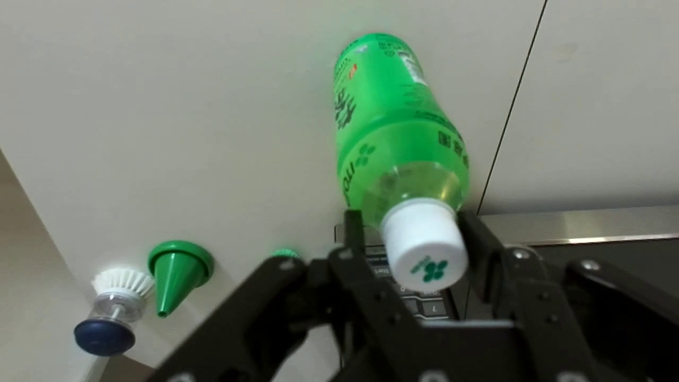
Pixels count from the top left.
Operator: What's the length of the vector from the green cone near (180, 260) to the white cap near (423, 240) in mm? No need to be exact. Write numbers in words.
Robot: three hundred thirty-seven millimetres
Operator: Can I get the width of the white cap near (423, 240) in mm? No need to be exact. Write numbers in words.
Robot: twenty-nine millimetres
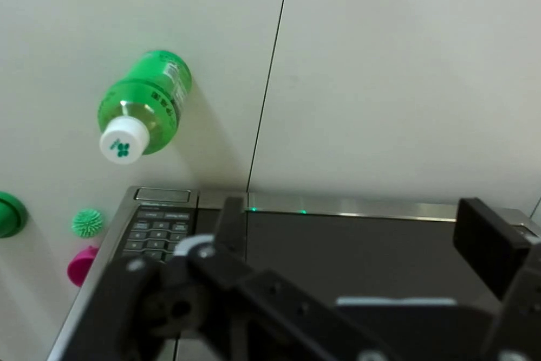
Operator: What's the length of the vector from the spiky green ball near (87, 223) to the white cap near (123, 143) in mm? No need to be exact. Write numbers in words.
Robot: two hundred ninety-one millimetres
